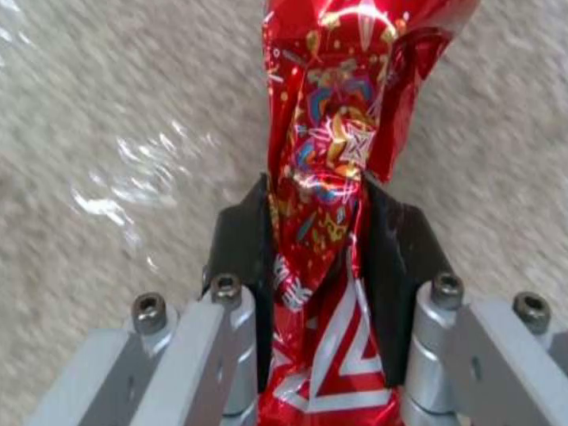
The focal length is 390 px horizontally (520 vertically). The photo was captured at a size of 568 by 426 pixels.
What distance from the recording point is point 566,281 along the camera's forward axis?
166 millimetres

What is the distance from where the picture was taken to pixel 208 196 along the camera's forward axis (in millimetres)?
130

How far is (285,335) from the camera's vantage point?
4.30 inches

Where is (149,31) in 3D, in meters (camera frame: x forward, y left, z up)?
(0.121, 0.042, 0.043)

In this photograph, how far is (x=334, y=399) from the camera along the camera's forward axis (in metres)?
0.110

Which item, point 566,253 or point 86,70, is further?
point 566,253

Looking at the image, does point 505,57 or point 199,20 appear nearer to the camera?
point 199,20

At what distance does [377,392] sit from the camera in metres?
0.109

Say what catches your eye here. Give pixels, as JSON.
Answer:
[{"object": "crumpled red wrapper", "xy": [343, 160]}]

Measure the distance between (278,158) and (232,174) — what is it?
30 mm

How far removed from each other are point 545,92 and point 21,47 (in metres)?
0.187

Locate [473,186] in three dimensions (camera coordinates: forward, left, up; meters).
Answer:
(0.151, -0.074, 0.008)

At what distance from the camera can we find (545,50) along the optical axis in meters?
0.152

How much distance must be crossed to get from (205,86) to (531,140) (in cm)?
12.9

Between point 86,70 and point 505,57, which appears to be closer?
point 86,70

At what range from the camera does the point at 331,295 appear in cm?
10.9

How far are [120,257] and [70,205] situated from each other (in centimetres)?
1.9

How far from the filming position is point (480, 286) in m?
0.157
